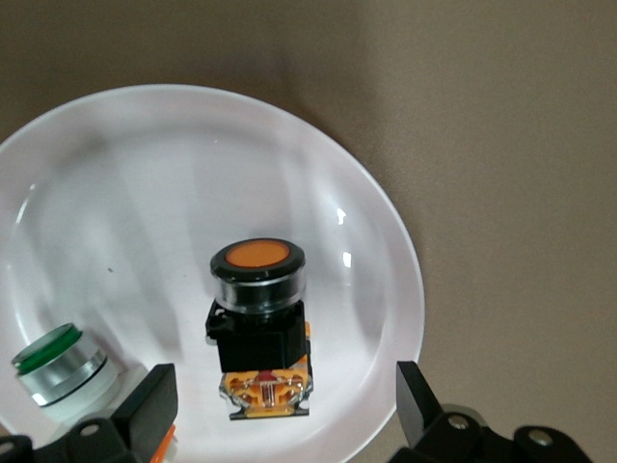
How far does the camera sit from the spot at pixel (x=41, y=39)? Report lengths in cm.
13.0 centimetres.
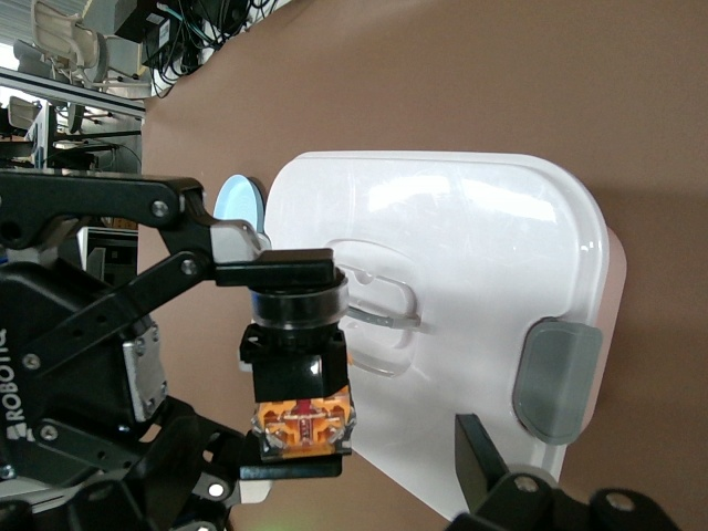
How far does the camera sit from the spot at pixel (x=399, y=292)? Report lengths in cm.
32.2 centimetres.
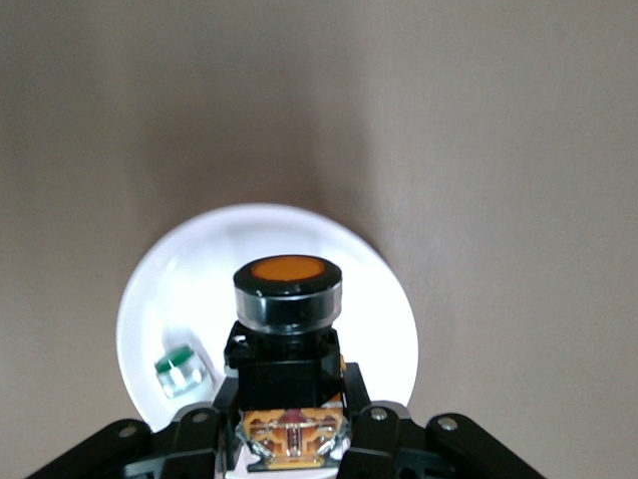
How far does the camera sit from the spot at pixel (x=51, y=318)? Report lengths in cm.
25.5 centimetres.
